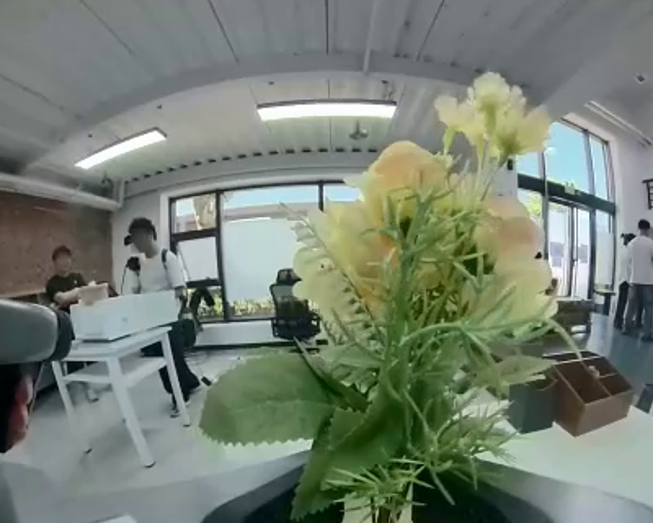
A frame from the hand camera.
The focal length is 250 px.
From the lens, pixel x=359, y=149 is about 3467 millimeters away.
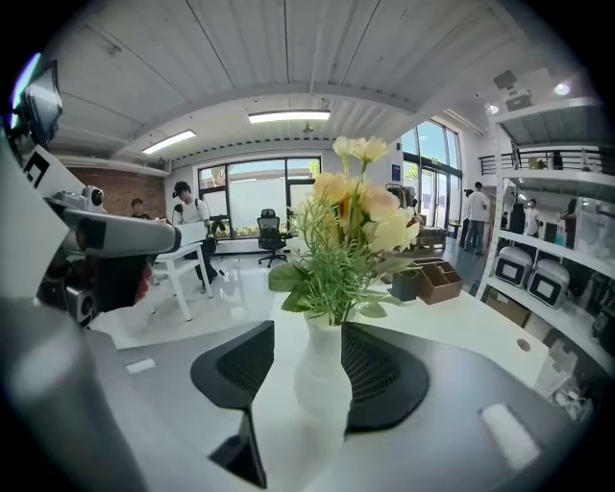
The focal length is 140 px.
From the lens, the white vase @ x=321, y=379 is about 231 millimeters away.
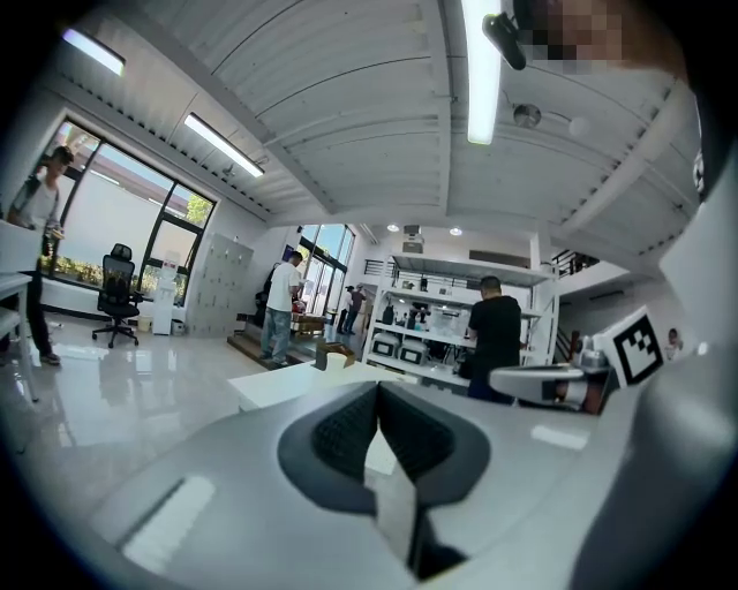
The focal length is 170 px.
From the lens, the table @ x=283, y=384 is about 594 millimeters away.
